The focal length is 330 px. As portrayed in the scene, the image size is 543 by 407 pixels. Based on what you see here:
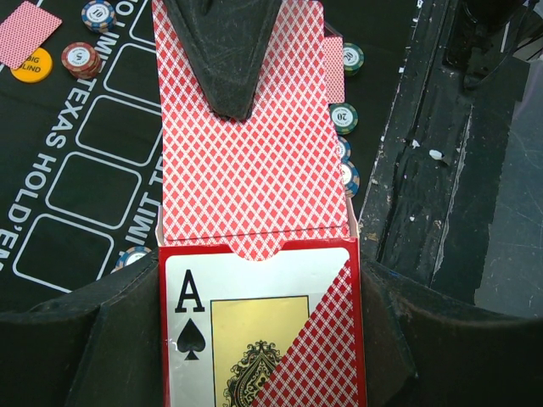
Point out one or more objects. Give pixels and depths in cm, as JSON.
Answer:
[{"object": "red-backed card", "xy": [255, 170], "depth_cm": 11.4}, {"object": "card box", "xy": [264, 340], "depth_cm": 10.1}, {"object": "black mat", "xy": [94, 178], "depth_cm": 38.3}]

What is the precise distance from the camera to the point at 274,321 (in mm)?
102

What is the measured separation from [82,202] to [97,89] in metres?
0.143

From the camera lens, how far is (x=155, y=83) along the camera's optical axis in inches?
16.27

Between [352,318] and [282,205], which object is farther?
[282,205]

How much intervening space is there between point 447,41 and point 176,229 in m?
0.505

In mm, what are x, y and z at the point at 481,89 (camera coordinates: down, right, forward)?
(-157, 290, 440)

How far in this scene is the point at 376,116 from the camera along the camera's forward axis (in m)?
0.421

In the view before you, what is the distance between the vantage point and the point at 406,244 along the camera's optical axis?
392 mm

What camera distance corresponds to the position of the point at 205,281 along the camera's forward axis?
0.094 metres

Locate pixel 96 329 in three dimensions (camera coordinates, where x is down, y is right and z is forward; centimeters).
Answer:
(1.2, -1.7, 3.2)

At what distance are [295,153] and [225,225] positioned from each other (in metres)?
0.035

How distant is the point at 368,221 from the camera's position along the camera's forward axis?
0.401 metres

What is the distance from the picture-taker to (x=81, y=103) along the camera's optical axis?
402 mm

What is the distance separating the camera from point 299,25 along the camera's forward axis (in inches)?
4.82

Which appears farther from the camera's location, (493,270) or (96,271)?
(493,270)

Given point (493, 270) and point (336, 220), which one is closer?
point (336, 220)

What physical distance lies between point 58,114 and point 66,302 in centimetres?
40.4
